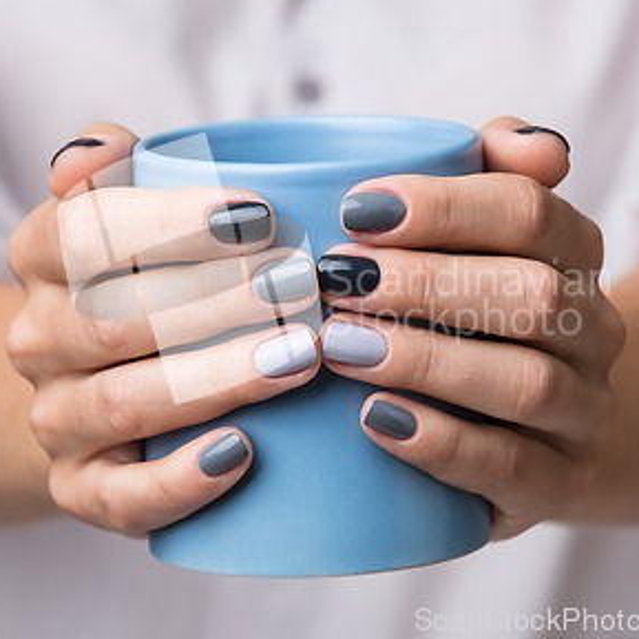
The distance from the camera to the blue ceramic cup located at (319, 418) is 54.7 centimeters.
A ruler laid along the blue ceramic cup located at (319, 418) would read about 10.5 centimeters.
